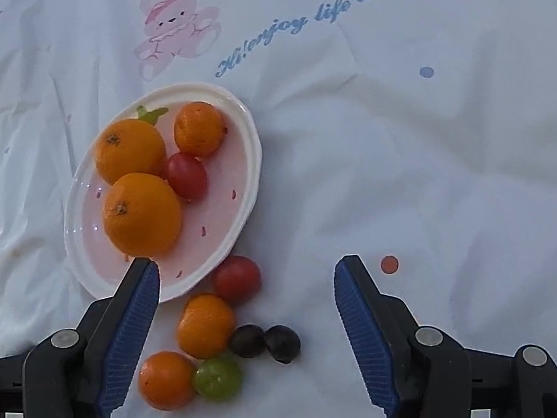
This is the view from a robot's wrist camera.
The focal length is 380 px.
proximity winner the red tomato-looking fruit at x=236, y=279 vs the plate = red tomato-looking fruit
the red tomato-looking fruit at x=236, y=279 grip opening (centimetres) = 2.9
the white cloth at x=529, y=124 observed depth (centimetres) = 18.4
